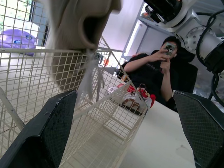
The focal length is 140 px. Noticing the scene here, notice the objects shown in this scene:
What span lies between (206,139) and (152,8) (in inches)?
10.76

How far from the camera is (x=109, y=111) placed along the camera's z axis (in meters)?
0.348

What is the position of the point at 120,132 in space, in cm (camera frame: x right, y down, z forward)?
(2.1, 13.0, 35.6)

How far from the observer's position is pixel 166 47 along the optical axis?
41.81 inches

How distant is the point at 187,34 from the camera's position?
0.316 m

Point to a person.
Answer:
(153,73)

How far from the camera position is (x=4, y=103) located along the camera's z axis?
0.332 ft

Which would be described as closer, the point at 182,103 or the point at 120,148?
the point at 182,103

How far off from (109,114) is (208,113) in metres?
0.307

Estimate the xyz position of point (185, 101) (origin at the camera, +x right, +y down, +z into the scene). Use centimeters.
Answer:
(4.6, 1.2, 8.5)

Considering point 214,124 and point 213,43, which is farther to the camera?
point 213,43

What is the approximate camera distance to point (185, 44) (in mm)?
328

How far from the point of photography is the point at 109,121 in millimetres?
380

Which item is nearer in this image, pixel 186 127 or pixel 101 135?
pixel 186 127

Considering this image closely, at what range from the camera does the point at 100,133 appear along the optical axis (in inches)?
12.99

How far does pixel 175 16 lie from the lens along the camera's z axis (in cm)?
28.5

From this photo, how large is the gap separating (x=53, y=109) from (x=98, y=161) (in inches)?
9.46

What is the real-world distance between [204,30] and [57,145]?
352 millimetres
